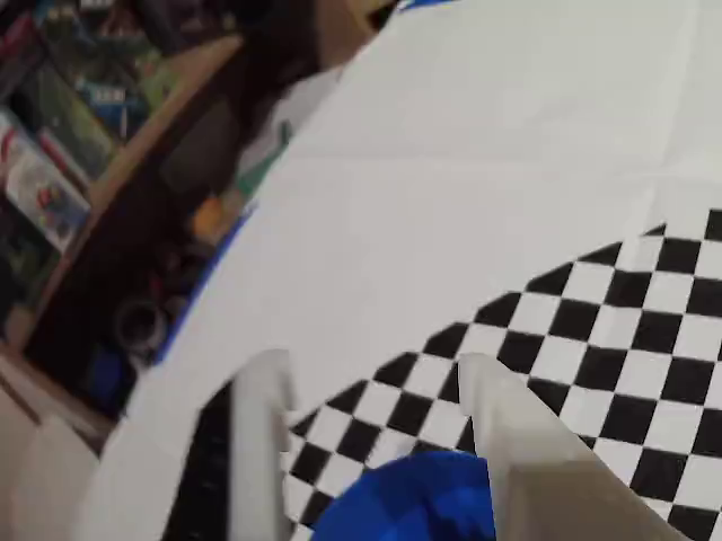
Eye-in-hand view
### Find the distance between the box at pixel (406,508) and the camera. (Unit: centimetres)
23.9 centimetres

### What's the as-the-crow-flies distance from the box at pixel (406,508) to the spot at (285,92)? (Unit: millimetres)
975 millimetres

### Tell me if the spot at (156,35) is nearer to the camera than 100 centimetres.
yep

